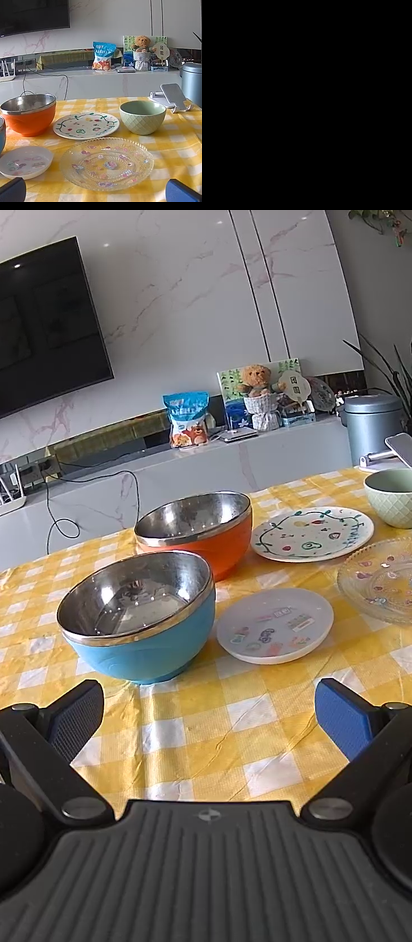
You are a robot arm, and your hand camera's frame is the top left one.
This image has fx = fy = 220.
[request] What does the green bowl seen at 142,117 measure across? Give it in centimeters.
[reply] About 8.8 centimeters
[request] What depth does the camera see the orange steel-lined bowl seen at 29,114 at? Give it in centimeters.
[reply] About 41.2 centimeters
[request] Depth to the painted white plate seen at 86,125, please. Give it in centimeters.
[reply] About 48.9 centimeters
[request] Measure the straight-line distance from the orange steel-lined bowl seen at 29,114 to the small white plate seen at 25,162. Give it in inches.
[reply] About 4.0 inches
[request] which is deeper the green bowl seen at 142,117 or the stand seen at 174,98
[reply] The stand
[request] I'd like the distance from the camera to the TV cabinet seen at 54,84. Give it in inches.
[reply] About 65.6 inches
